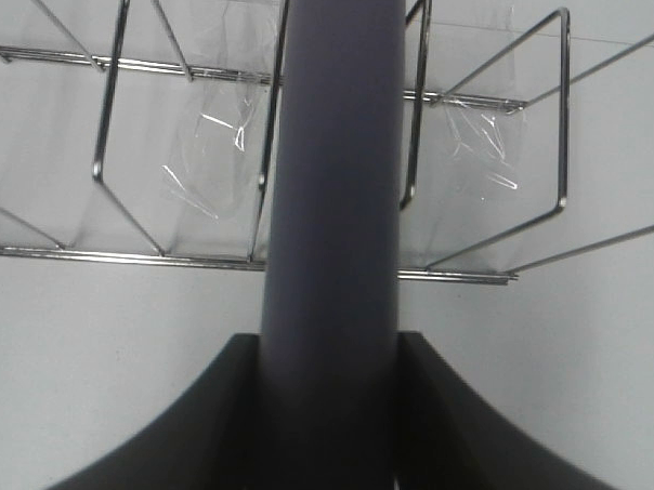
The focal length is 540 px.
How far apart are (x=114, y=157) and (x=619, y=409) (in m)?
0.241

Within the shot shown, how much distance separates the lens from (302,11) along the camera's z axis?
11.9 centimetres

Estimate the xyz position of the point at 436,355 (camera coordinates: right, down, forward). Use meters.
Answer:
(0.021, 0.021, 0.106)

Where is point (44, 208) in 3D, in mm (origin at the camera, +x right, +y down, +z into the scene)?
(-112, -15, 216)

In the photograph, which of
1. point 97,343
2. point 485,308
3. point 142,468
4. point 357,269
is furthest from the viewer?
point 485,308

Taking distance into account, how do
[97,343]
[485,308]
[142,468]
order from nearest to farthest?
[142,468] < [97,343] < [485,308]

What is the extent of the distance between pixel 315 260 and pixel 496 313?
0.506 feet

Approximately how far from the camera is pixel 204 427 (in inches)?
3.13

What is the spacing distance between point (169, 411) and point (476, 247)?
17.2 centimetres

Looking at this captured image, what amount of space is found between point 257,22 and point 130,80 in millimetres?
60

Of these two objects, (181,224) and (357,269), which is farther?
(181,224)

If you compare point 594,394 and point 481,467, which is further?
point 594,394

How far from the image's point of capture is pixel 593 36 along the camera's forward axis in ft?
0.847

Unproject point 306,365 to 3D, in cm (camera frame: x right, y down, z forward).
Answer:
(-0.4, 2.3, 10.4)

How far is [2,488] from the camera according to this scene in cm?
20.4

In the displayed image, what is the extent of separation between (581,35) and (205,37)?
0.576 feet

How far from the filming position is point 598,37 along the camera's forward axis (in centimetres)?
25.9

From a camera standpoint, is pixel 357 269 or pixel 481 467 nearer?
pixel 481 467

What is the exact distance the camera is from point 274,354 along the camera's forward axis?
10.7cm

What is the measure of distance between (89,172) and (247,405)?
158 mm

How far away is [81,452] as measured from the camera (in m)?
0.209

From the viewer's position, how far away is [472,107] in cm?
24.6

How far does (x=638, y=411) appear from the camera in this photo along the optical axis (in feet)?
0.795
